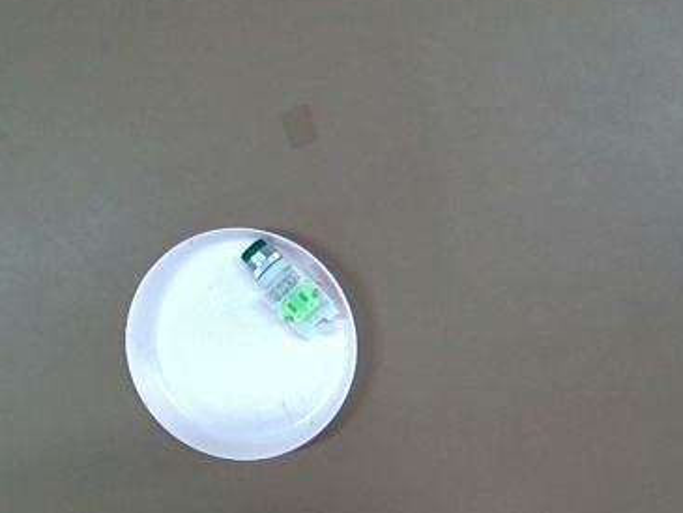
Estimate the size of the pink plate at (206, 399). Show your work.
Real size ≈ 18.5 cm
Edges: (242, 229), (242, 459)
Size in pixels = 459 − 229 = 230 px
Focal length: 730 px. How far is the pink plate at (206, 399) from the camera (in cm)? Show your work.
Depth = focal length × real size ÷ size in pixels = 730 × 18.5 ÷ 230 = 58.7 cm
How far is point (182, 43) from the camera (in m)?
0.563
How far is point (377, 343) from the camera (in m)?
0.583
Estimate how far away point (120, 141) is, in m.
0.575
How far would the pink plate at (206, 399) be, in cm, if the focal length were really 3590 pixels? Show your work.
Depth = focal length × real size ÷ size in pixels = 3590 × 18.5 ÷ 230 = 288.8 cm
